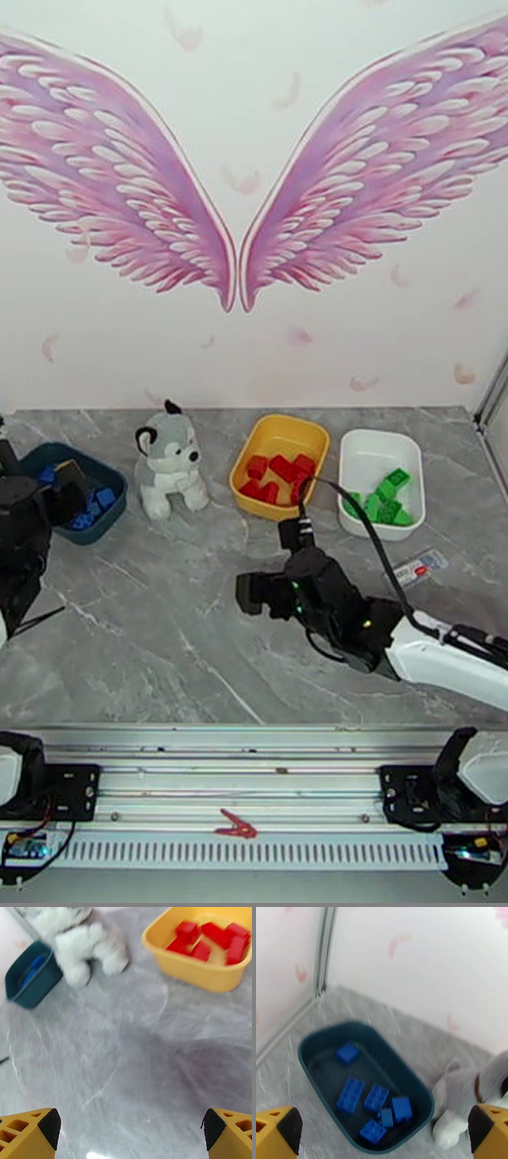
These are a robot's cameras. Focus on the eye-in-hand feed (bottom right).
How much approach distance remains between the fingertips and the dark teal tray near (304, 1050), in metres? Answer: Close to 0.215m.
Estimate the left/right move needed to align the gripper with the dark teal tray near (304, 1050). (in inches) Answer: 5.8in left, more or less.
